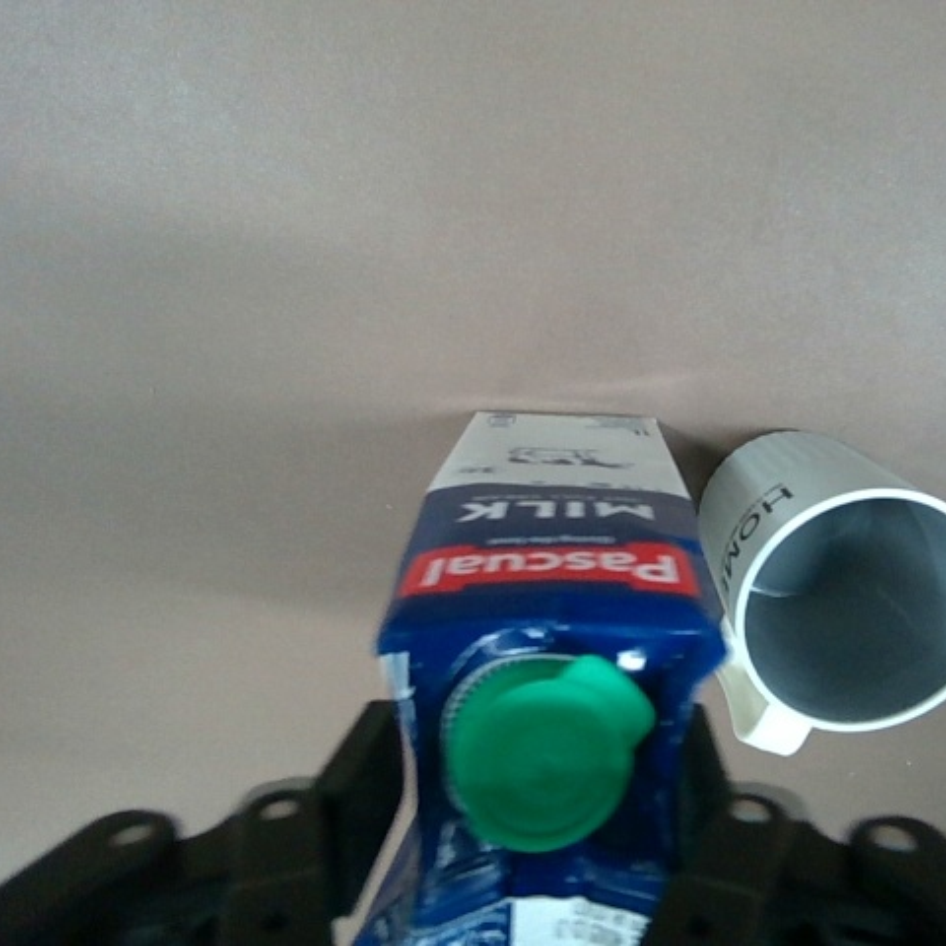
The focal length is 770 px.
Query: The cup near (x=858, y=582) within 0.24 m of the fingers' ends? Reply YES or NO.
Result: YES
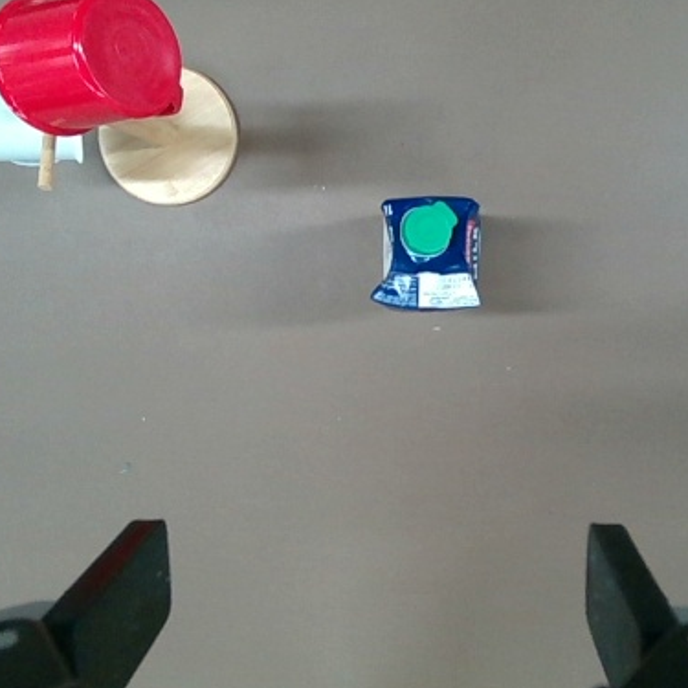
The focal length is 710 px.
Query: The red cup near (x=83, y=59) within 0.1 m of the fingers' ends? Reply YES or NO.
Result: NO
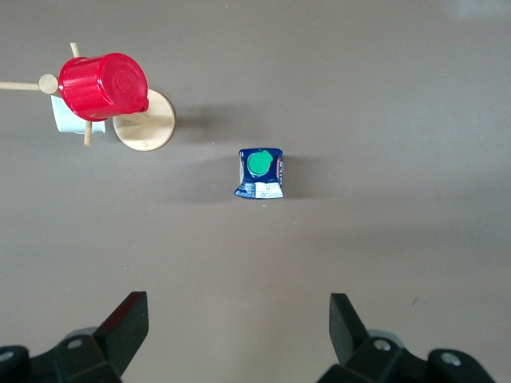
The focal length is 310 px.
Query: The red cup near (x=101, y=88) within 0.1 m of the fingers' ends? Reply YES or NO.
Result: NO
